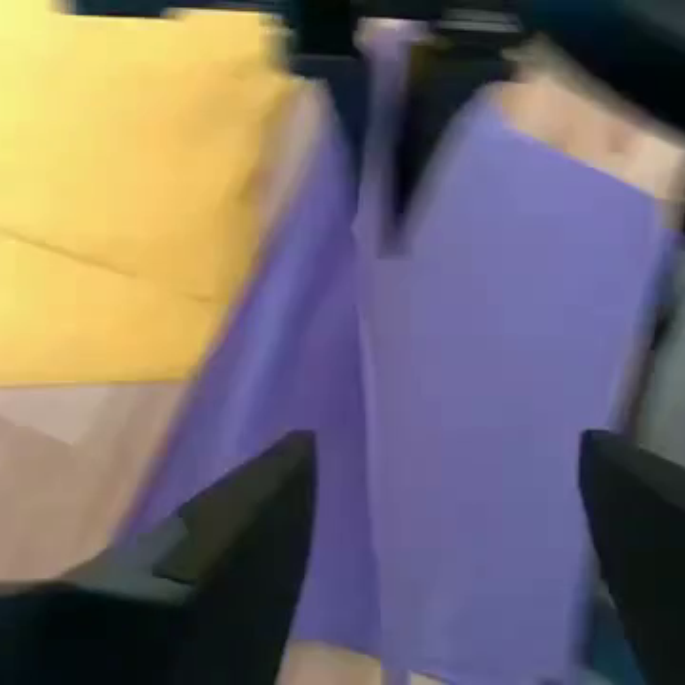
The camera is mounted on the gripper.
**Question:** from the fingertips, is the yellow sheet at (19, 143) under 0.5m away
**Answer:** Yes

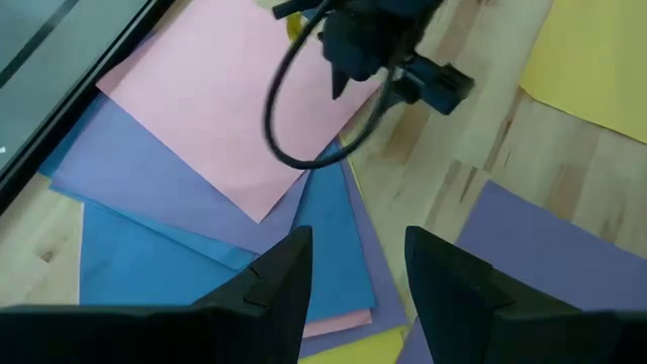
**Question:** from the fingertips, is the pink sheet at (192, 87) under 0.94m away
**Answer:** Yes

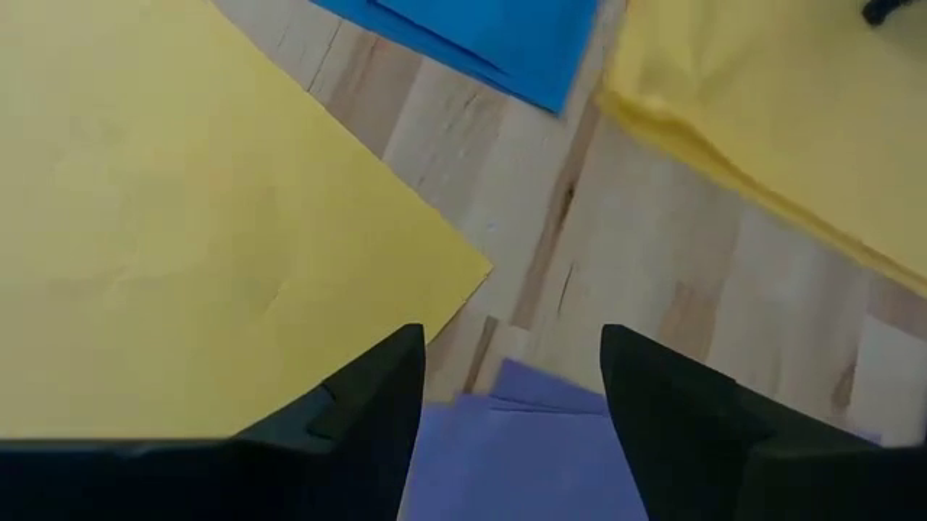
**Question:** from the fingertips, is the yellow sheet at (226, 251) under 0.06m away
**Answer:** No

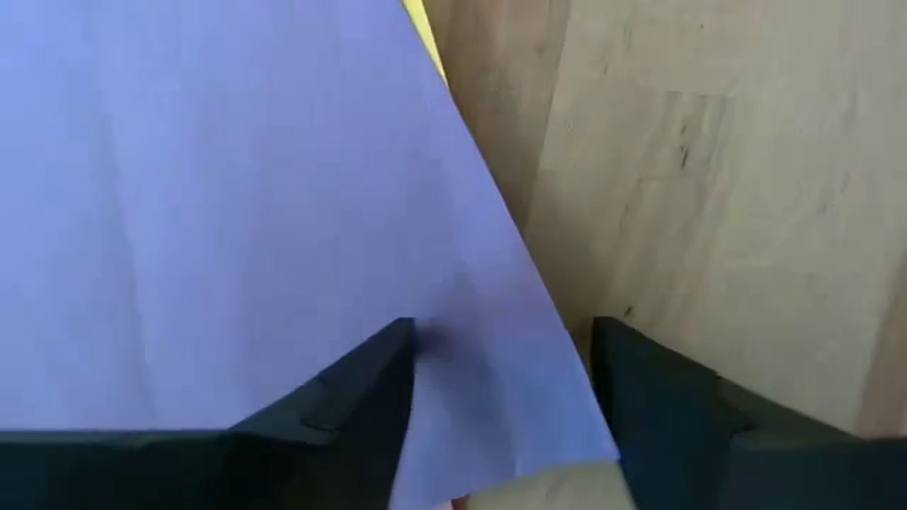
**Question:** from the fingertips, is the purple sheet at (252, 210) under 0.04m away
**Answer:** No

